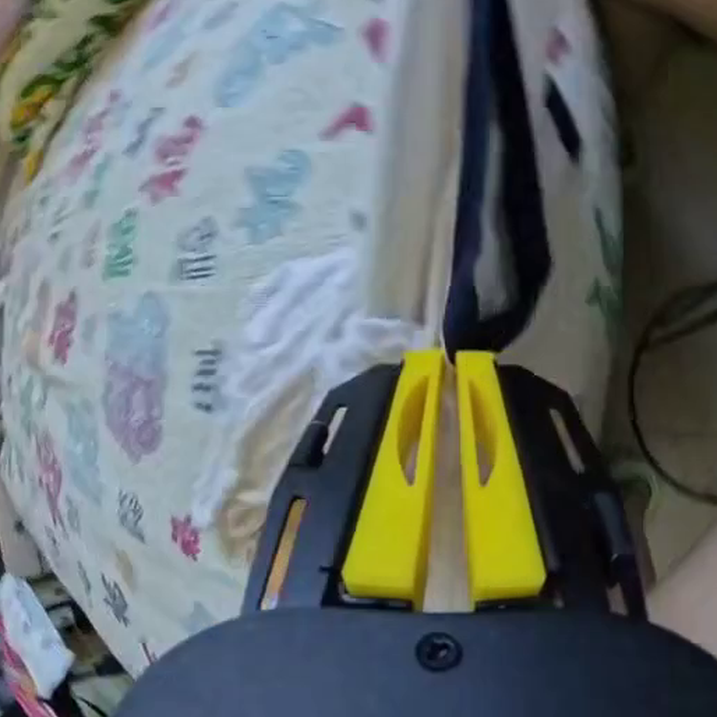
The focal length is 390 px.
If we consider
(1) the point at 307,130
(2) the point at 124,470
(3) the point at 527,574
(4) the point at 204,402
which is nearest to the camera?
(3) the point at 527,574

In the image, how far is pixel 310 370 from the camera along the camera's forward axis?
33.5 cm

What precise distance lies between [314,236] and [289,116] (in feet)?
0.512

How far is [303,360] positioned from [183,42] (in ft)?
2.261

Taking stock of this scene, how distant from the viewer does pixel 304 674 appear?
0.153 ft

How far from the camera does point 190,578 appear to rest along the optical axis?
1.432 feet

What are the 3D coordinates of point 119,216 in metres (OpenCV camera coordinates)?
(-0.404, -0.221, 0.569)

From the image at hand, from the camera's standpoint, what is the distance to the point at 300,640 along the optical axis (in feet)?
0.168

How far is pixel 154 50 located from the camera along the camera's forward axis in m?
0.638

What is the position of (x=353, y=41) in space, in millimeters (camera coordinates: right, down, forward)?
(-24, -336, 340)

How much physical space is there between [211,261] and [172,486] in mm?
269

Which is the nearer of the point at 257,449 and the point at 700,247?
the point at 257,449

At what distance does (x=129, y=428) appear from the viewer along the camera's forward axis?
1.671ft

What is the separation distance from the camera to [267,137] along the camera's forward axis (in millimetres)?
391

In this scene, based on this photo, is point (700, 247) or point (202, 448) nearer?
point (202, 448)

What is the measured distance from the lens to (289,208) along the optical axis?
0.363 meters

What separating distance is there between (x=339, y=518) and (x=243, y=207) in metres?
0.396

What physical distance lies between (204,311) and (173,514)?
0.249 m

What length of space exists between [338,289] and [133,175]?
1.620ft

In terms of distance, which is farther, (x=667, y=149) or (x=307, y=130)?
(x=667, y=149)

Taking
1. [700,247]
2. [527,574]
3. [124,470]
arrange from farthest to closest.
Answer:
[700,247] > [124,470] > [527,574]

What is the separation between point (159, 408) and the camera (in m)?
0.466

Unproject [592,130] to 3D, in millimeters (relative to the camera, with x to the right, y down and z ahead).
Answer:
(207, -215, 281)
